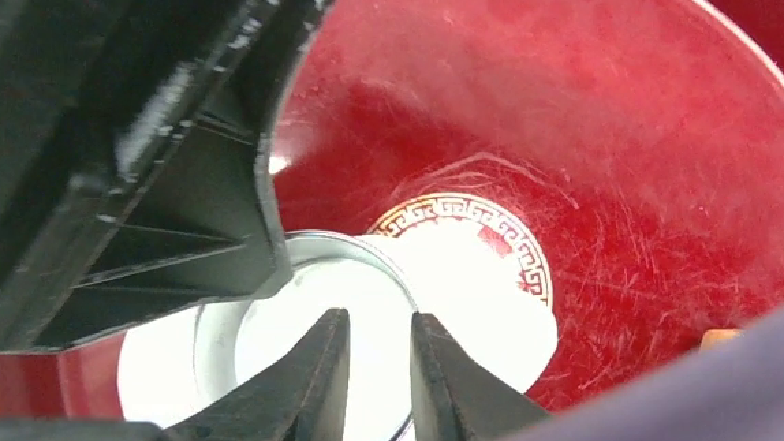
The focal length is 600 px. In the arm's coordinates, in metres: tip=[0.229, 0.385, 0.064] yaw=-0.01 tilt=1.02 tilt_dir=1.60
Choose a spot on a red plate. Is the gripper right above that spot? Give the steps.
Red plate: at (529, 79)
Going straight down, the gripper lands at: (392, 326)
Offset right in the picture ≈ 0.050 m
Offset up in the picture ≈ 0.090 m
Picture right, in the arm's axes = (cos(yaw), sin(yaw)) = (cos(-0.01), sin(-0.01)) = (1.000, -0.010)
Picture up, in the arm's axes = (-sin(yaw), cos(yaw)) = (0.010, 1.000)
Move = offset right * picture right + offset up * picture up = 0.050 * (1.000, -0.010) + 0.090 * (0.010, 1.000) = (0.051, 0.089) m
Target = tip + move = (0.229, 0.385) + (0.051, 0.089) = (0.280, 0.474) m
Length of the move = sqrt(0.051^2 + 0.089^2) = 0.103 m
Lined up (within 0.02 m)? 0.103 >= 0.02, so no
